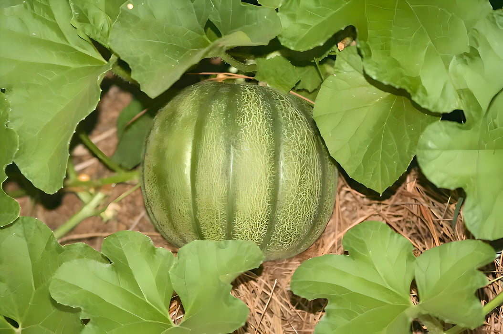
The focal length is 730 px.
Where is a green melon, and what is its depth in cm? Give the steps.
Pixel: (238, 168)
Edge pixels: (146, 142), (333, 197)
Apparent span = √((333 - 146)² + (197 - 142)²) = 195 px
Physical span ≈ 15.2 cm
Distance from the camera = focal length × physical span / apparent span = 730 × 15.2 / 195 = 56.9 cm
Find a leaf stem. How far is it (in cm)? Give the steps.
Pixel: (105, 180)
Edge pixels: (65, 186), (139, 174)
Apparent span = √((139 - 65)² + (186 - 174)²) = 75 px
Physical span ≈ 7.1 cm
Distance from the camera = focal length × physical span / apparent span = 730 × 7.1 / 75 = 69.1 cm
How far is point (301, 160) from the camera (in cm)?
57.1
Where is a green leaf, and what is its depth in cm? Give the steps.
Pixel: (367, 124)
Edge pixels: (337, 57), (398, 176)
Apparent span = √((398 - 337)² + (176 - 57)²) = 134 px
Physical span ≈ 10.7 cm
Distance from the camera = focal length × physical span / apparent span = 730 × 10.7 / 134 = 58.3 cm
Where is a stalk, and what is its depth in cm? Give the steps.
Pixel: (80, 215)
Edge pixels: (55, 236), (104, 194)
Apparent span = √((104 - 55)² + (236 - 194)²) = 65 px
Physical span ≈ 6.2 cm
Distance from the camera = focal length × physical span / apparent span = 730 × 6.2 / 65 = 69.6 cm
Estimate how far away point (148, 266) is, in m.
0.571
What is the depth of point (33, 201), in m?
0.699
